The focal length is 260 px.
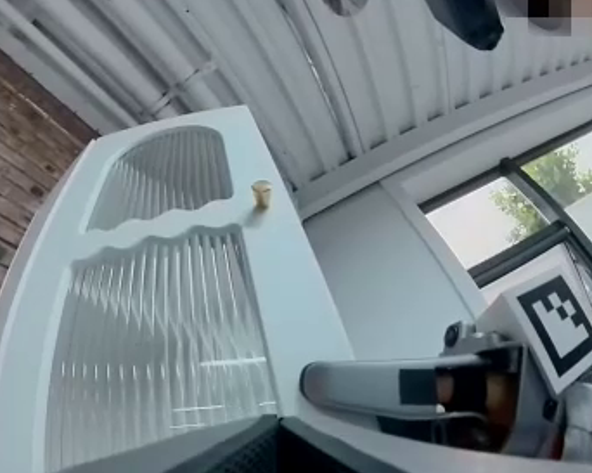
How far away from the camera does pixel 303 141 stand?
174.4 cm

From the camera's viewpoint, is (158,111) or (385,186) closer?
(158,111)

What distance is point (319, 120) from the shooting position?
5.520 ft

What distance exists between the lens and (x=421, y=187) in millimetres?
1883

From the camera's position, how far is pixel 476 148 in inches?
69.10

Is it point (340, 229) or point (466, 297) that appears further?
point (340, 229)

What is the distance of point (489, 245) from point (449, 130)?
0.848 m

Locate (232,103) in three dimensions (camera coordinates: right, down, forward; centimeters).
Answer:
(-34.6, -76.8, 143.7)

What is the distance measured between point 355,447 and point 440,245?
1583 millimetres

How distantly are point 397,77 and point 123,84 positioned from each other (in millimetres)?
1528

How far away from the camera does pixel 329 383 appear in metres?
0.129

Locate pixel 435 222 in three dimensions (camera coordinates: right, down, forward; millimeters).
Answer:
(1071, -135, 1929)

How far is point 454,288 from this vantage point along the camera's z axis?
4.107 ft

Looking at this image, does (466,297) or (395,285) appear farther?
(395,285)

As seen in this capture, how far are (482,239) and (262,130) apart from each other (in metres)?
1.668

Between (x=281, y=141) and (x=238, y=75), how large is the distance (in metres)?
0.486

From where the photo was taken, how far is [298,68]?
55.54 inches

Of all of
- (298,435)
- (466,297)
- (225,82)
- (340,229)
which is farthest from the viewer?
(340,229)

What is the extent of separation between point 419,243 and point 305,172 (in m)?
0.927

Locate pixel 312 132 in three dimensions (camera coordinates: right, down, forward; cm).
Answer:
(10.9, -68.0, 170.7)

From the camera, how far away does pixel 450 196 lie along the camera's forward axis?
6.477 ft

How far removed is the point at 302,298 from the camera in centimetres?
16.1

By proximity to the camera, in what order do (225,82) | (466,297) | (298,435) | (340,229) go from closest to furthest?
(298,435) → (466,297) → (225,82) → (340,229)
